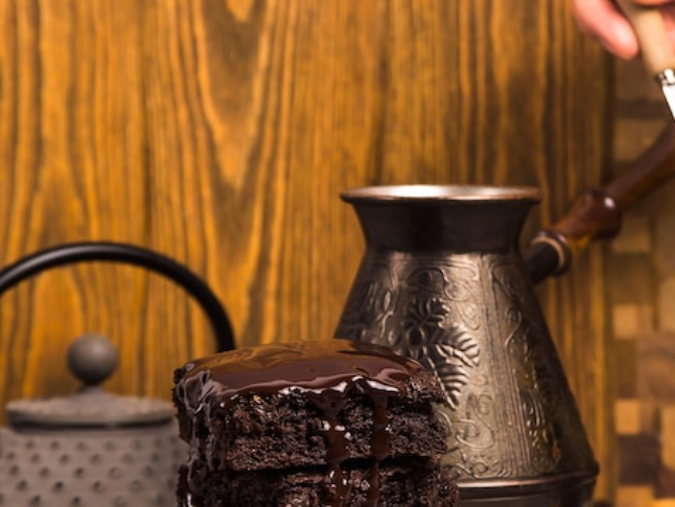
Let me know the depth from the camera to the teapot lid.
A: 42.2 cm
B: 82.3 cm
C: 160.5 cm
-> B: 82.3 cm
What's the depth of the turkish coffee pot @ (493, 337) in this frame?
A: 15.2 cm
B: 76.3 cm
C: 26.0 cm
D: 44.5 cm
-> B: 76.3 cm
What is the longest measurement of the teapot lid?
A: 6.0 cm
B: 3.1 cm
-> A: 6.0 cm
